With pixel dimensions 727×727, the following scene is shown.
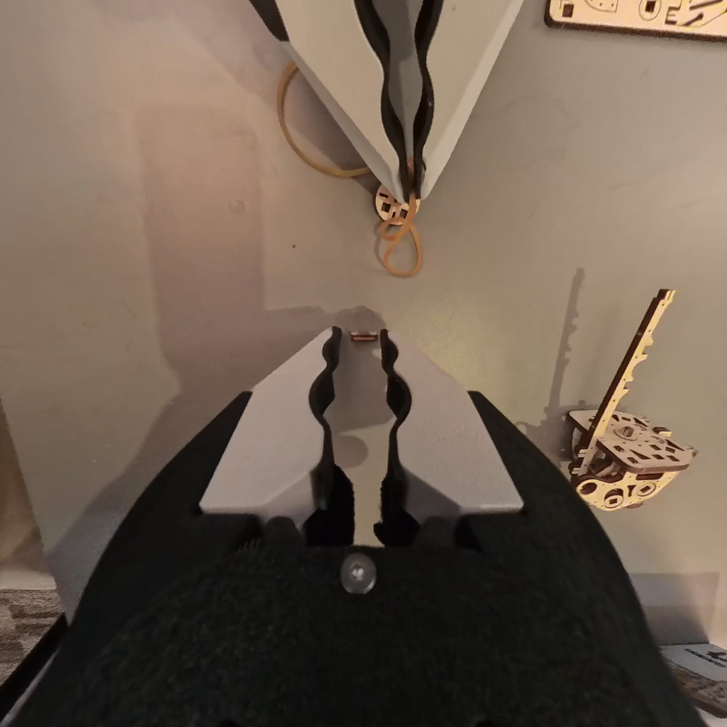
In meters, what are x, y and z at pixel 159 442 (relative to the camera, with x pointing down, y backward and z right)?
(0.044, -0.169, -0.113)

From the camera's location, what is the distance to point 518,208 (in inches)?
5.85

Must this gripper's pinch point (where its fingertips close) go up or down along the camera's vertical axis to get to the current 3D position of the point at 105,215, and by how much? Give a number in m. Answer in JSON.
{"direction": "up", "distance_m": 0.053}

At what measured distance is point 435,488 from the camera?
0.218 ft

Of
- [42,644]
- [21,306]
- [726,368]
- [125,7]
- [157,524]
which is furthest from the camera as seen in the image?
[42,644]

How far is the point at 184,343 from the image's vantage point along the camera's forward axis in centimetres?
15.6

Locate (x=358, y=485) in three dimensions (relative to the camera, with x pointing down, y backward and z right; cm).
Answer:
(7.3, -18.4, -0.3)

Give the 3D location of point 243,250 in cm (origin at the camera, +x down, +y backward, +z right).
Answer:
(-5.4, -14.7, -5.8)

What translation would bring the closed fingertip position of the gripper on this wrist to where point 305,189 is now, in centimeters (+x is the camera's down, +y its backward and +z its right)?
(-6.6, 1.0, -2.6)

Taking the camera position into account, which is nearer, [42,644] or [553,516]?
[553,516]

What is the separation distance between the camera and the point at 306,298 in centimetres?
15.4

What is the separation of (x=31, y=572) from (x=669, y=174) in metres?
0.50

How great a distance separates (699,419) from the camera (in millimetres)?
184

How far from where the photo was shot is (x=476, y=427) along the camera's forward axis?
8.2 cm

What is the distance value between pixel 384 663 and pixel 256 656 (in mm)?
17

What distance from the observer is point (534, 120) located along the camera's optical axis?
0.456 ft

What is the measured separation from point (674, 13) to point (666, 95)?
0.093 ft

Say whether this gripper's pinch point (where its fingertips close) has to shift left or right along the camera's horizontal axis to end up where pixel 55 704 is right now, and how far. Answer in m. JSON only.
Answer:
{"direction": "left", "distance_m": 0.040}

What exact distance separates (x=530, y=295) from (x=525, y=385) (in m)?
0.05

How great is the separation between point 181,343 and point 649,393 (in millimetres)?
263

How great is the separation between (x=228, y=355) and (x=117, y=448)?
8.3 cm

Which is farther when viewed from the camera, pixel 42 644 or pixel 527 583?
pixel 42 644

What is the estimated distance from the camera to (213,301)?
0.15 meters

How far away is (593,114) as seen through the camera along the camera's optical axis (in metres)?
0.14

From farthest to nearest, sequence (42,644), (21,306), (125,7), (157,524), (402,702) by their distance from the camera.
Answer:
(42,644) > (21,306) > (125,7) > (157,524) > (402,702)

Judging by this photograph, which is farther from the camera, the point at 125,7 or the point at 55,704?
the point at 125,7

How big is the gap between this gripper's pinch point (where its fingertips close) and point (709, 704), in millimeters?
272
